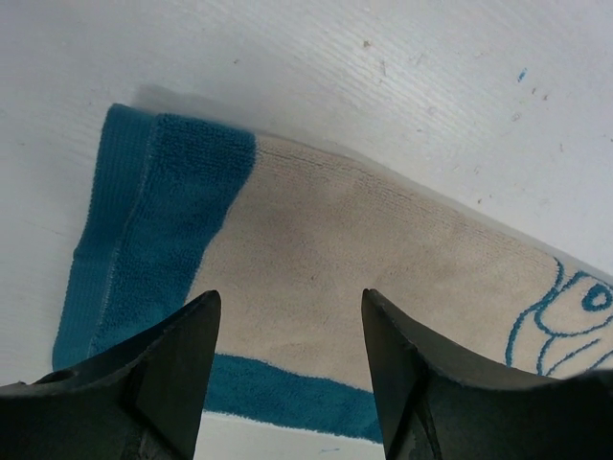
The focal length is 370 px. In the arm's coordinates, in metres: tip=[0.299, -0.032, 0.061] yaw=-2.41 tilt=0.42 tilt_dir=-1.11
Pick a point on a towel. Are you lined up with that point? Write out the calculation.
Towel: pixel (283, 225)
Going straight down, the gripper lands at: (283, 240)
Gap right in the picture ≈ 0.000 m
Gap up in the picture ≈ 0.009 m
Picture right, in the arm's axes = (cos(yaw), sin(yaw)) = (cos(-2.41), sin(-2.41)) = (-0.744, -0.668)
Picture up, in the arm's axes = (-sin(yaw), cos(yaw)) = (0.668, -0.744)
Move = gap right × picture right + gap up × picture up = 0.000 × (-0.744, -0.668) + 0.009 × (0.668, -0.744) = (0.006, -0.007) m
Target = tip + move = (0.299, -0.032) + (0.006, -0.007) = (0.305, -0.039) m
Length of the move = √(0.006² + (-0.007)²) = 0.009 m
Lined up (within 0.02 m)? 0.009 < 0.02, so yes
